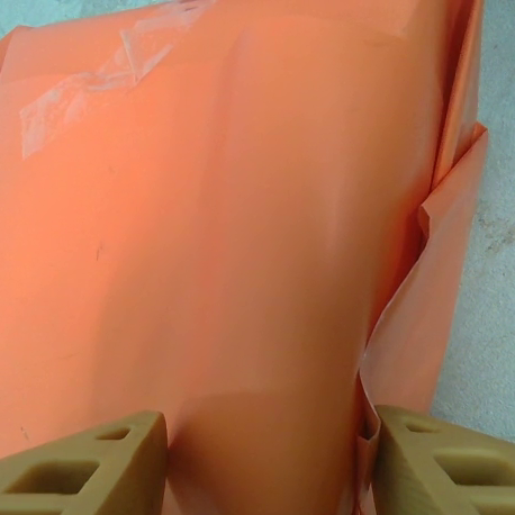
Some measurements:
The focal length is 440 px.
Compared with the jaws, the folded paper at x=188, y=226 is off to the left.
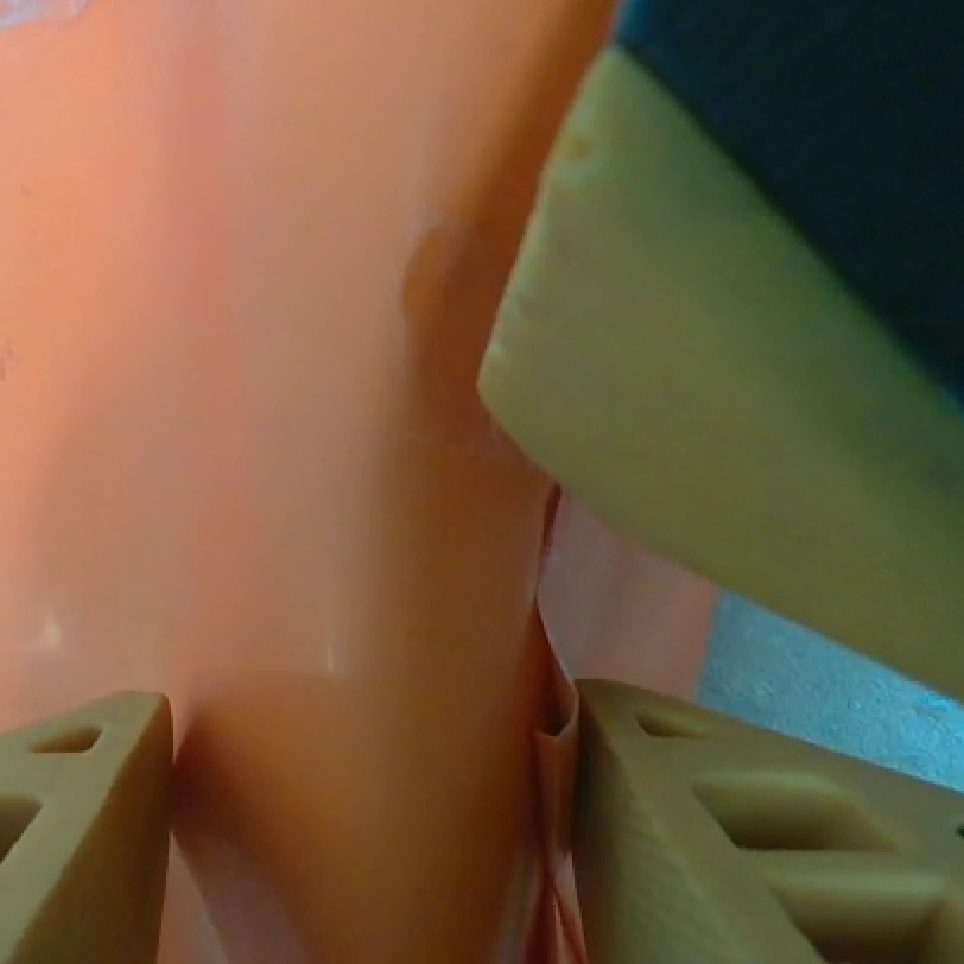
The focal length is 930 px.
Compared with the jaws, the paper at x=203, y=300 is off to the left.
